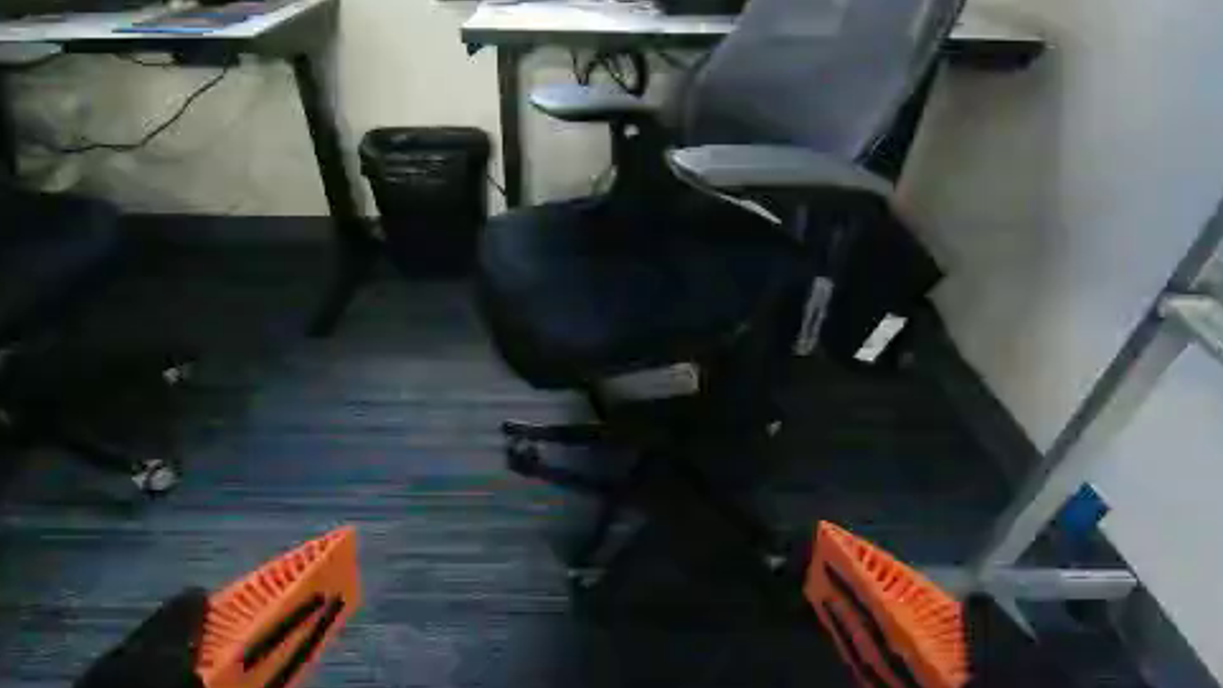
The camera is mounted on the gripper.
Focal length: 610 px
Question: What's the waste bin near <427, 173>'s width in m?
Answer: About 0.32 m, judging by the image.

